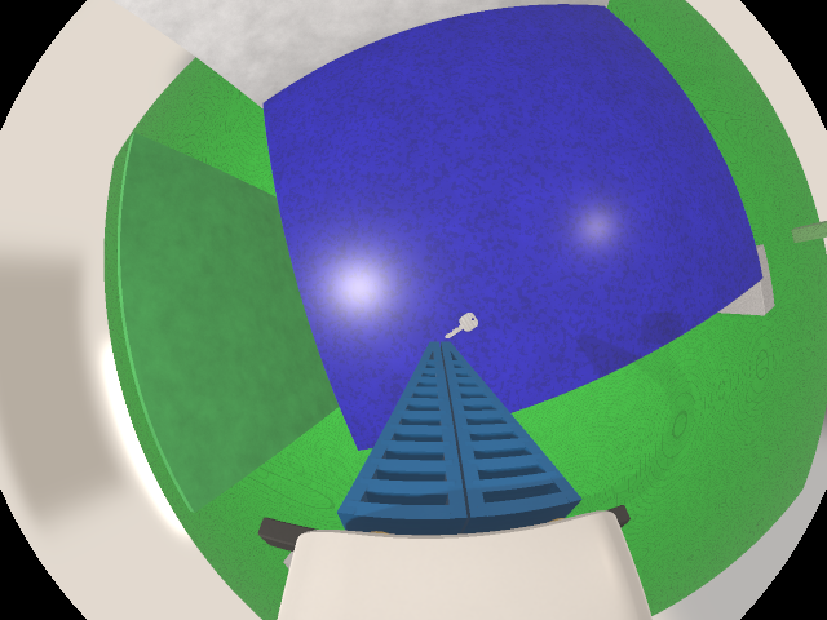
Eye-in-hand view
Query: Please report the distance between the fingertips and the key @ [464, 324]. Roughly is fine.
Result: 28 cm
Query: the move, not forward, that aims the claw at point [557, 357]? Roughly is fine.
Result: Right 20 cm / down 15 cm
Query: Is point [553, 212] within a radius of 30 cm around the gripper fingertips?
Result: No
